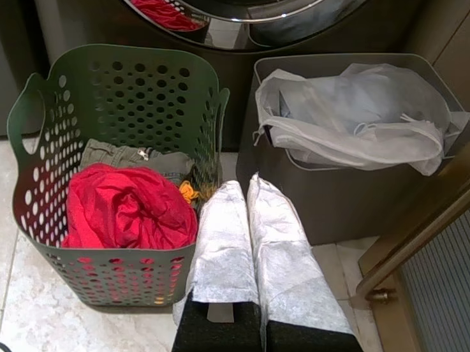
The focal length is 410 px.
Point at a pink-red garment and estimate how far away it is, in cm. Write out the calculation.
Pixel: (131, 212)
Endpoints: (66, 205), (190, 206)
Apparent size = sqrt((190 - 66)**2 + (206 - 205)**2) = 124 px
Real size ~ 21.4 cm
Depth = focal length * real size / apparent size = 410 * 21.4 / 124 = 70.8 cm
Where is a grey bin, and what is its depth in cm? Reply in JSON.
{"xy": [347, 199], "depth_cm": 73.5}
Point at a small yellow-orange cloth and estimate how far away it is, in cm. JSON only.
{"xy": [185, 187], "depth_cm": 79.2}
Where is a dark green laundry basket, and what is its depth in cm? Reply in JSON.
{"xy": [134, 97], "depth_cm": 78.1}
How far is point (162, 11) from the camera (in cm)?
67.3
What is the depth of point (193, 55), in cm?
70.5
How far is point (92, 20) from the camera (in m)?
0.696
